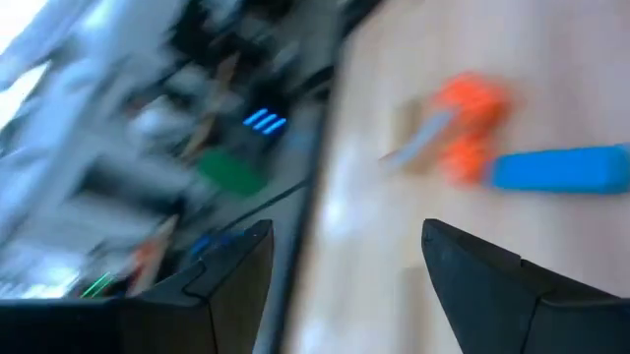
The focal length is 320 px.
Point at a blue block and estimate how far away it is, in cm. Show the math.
Pixel: (561, 169)
Edges: (558, 149), (558, 192)
Size in pixels = 192 − 149 = 43 px
True size ≈ 2.7 cm
Distance = focal length × true size / size in pixels = 320 × 2.7 / 43 = 20.1 cm
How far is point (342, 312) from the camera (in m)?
0.334
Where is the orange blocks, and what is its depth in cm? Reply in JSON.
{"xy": [471, 124], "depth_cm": 26.1}
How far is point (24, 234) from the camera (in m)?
2.695
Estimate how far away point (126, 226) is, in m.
3.034
